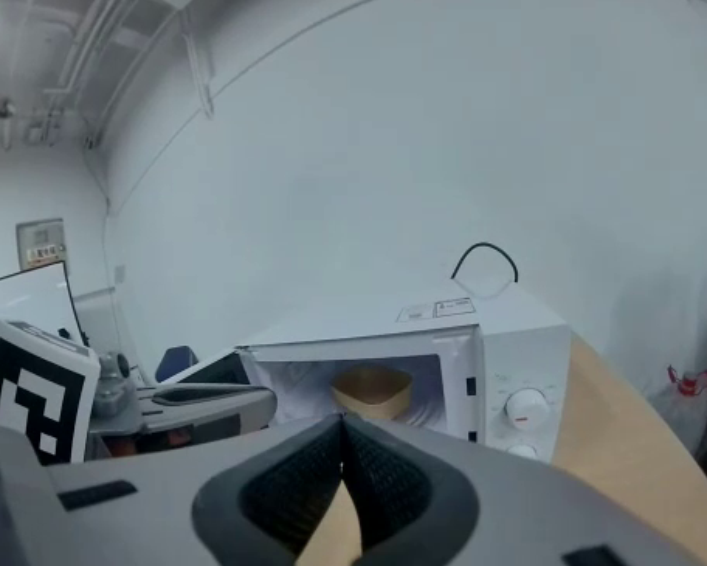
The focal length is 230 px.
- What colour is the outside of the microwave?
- The outside of the microwave is white.
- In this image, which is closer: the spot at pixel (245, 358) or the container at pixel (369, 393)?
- The spot at pixel (245, 358).
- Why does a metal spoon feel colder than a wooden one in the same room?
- Metal conducts heat away from your hand faster than wood does, so it feels colder even at the same temperature.
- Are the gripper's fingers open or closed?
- The gripper's fingers are closed, with their tips touching.
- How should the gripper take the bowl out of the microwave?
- It should grip the bowl gently by its rim and draw it straight out, keeping it level and clear of the door and the sides.
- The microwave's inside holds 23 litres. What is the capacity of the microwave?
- The microwave's capacity is 23 litres.
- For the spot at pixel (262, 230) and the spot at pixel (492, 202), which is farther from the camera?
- The spot at pixel (262, 230).
